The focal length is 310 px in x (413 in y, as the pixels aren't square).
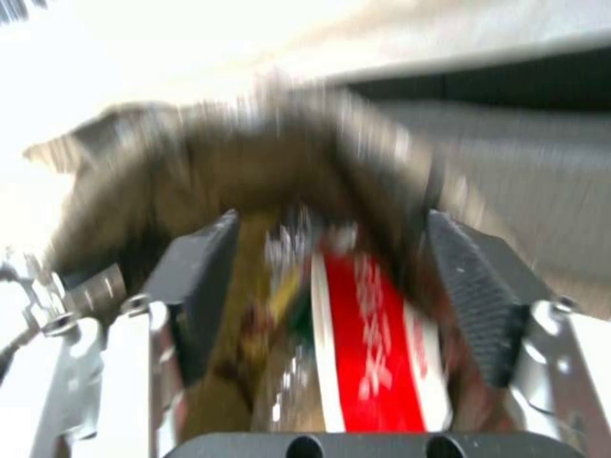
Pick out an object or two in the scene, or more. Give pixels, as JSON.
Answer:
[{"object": "red-white wrapper", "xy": [375, 363]}]

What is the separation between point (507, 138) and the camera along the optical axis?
1.090 ft
